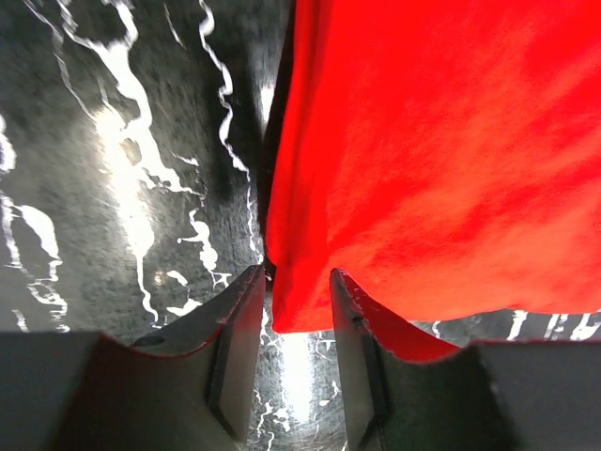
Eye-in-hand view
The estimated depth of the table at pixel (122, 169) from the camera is 16.0cm.
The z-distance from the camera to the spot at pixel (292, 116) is 15.0cm.
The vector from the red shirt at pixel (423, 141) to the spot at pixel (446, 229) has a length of 5.2cm.
